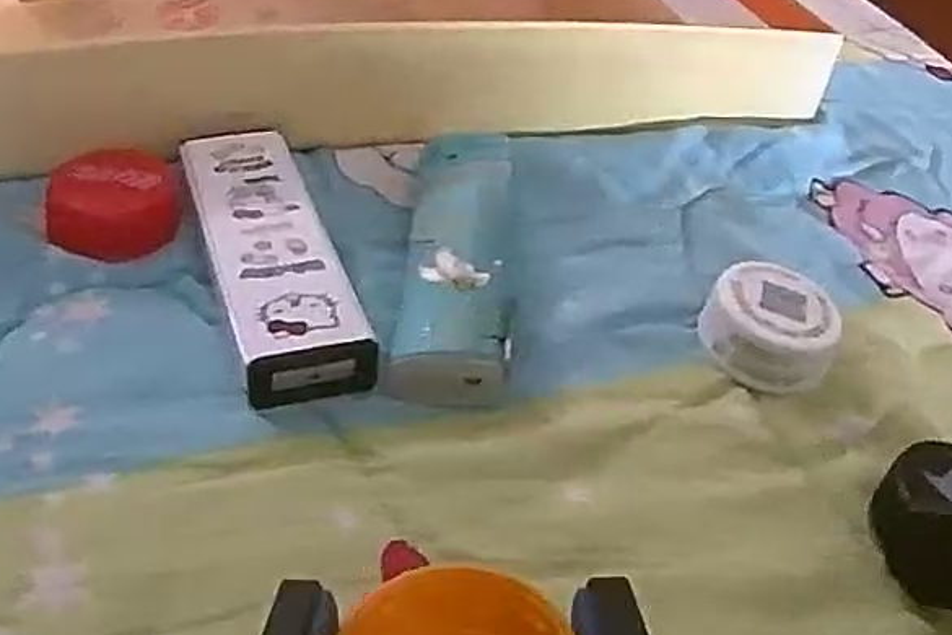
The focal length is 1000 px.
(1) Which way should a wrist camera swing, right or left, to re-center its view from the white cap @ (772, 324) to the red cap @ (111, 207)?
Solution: Left.
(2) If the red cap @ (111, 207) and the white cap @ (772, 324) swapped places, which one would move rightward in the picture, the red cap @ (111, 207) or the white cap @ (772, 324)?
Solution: The red cap.
